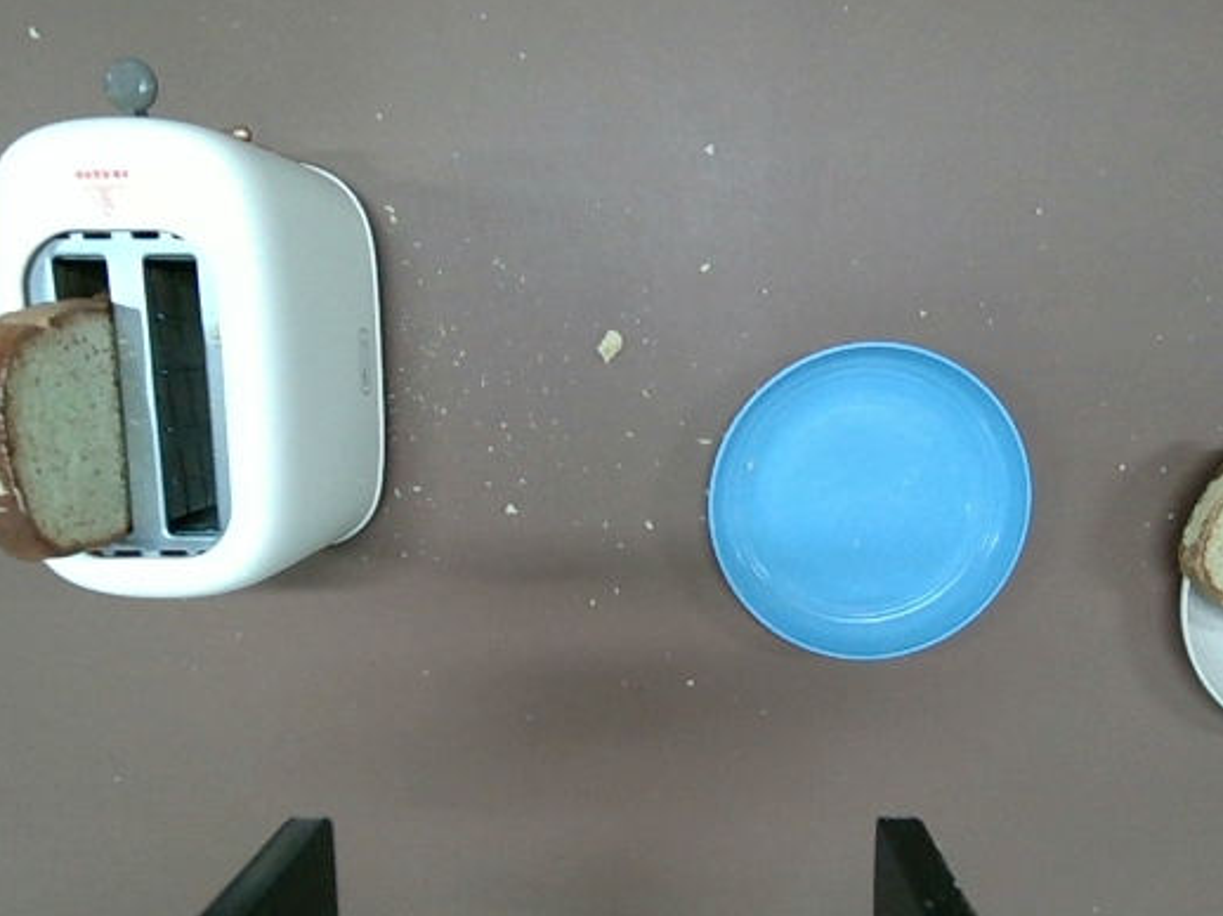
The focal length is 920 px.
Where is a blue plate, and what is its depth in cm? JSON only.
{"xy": [872, 475], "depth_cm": 57.6}
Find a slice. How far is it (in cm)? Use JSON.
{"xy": [31, 374], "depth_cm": 36.1}
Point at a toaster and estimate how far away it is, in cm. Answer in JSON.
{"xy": [230, 251], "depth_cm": 40.7}
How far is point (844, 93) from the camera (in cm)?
54.4
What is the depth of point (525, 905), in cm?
63.3
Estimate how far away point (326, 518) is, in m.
0.49
